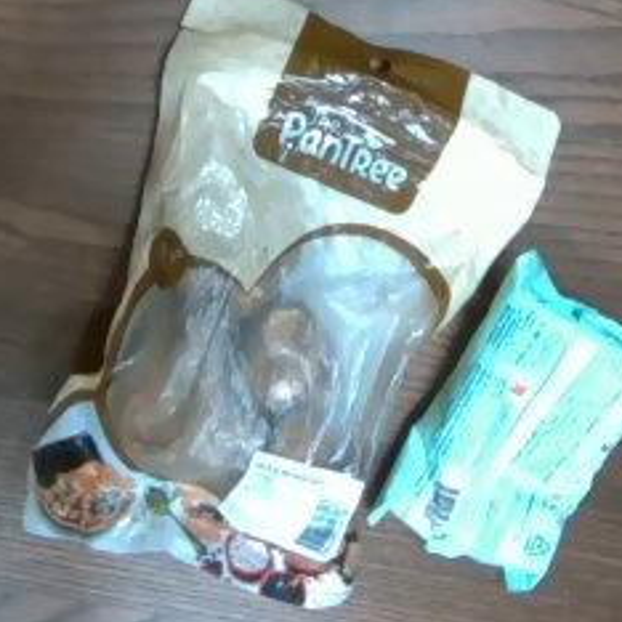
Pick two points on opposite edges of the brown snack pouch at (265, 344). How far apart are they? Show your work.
Actual span ≈ 21.5 cm
Endpoints: (180, 557), (384, 49)
Span in the image = √((384 - 180)² + (557 - 49)²) = 547 px
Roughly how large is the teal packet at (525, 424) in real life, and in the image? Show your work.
Actual span ≈ 11.6 cm
Endpoints: (446, 553), (596, 312)
Span in the image = √((596 - 446)² + (553 - 312)²) = 284 px
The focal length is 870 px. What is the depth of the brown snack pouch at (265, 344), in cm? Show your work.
Distance from the camera = focal length × actual span / span in the image = 870 × 21.5 / 547 = 34.2 cm
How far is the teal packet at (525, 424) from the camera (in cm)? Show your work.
Distance from the camera = focal length × actual span / span in the image = 870 × 11.6 / 284 = 35.5 cm
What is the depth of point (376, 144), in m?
0.336
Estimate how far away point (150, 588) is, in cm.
36.5
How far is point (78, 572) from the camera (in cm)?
36.2
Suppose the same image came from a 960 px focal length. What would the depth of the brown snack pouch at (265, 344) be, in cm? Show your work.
Distance from the camera = focal length × actual span / span in the image = 960 × 21.5 / 547 = 37.7 cm
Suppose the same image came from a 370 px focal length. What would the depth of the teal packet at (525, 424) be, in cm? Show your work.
Distance from the camera = focal length × actual span / span in the image = 370 × 11.6 / 284 = 15.1 cm
